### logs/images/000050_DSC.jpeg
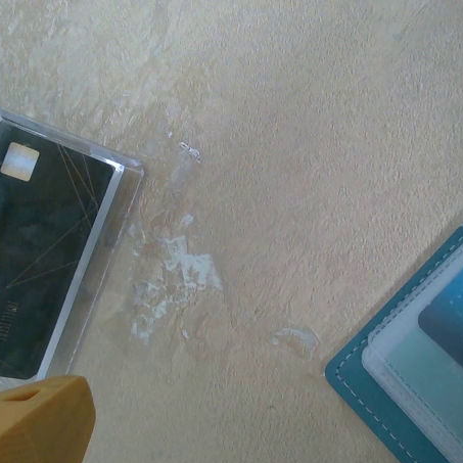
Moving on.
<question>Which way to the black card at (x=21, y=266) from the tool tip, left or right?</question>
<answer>Confirmed: left.</answer>
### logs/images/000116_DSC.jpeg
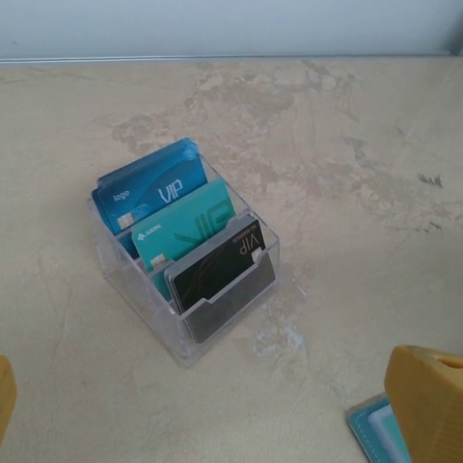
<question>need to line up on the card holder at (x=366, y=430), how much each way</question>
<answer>The offset is 11.2 cm right and 15.2 cm down.</answer>
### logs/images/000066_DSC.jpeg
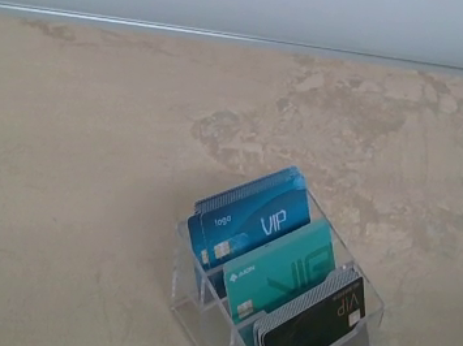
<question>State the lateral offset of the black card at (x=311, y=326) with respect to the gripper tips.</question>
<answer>For the black card at (x=311, y=326): 5.7 cm right.</answer>
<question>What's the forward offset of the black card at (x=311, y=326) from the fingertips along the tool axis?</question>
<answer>I'd say 15.6 cm.</answer>
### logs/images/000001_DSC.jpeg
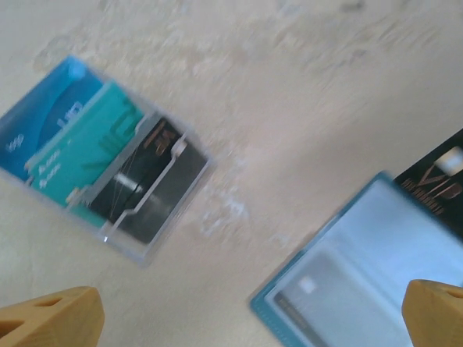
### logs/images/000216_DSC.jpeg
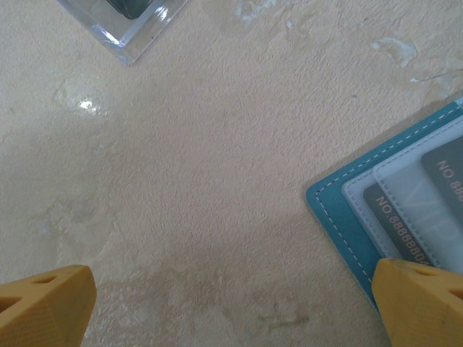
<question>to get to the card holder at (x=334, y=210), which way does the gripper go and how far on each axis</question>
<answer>3.6 cm right, 1.7 cm up and 1.3 cm forward, relative to the hand.</answer>
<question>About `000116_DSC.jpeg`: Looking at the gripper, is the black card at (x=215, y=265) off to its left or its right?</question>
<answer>Going by the photo, right.</answer>
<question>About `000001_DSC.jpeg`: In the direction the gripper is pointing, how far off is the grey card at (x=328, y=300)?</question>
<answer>9.3 cm in the pointing direction.</answer>
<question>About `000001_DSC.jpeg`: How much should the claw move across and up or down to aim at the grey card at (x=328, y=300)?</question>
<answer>5.8 cm right and 10.1 cm down.</answer>
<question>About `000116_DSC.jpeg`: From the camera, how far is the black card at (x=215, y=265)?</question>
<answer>Approximately 25.9 cm.</answer>
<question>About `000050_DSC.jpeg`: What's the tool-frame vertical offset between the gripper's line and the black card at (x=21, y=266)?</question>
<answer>Target offset 0.5 cm up.</answer>
